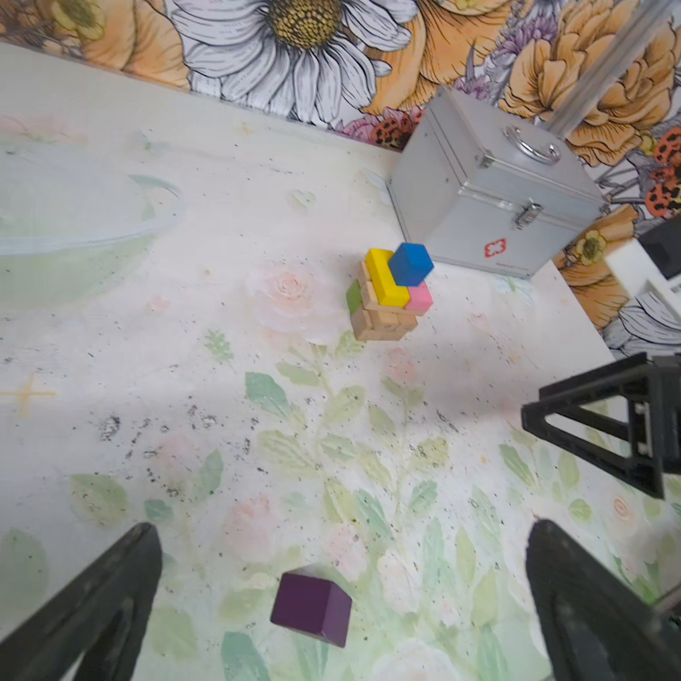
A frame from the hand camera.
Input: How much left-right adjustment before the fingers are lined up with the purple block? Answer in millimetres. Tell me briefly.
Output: About 21 millimetres to the left, I think.
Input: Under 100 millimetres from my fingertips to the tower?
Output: no
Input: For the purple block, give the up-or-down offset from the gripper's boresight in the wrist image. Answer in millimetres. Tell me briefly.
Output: I'd say 186 millimetres down.
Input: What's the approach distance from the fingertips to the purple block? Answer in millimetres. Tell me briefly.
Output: Estimated 89 millimetres.
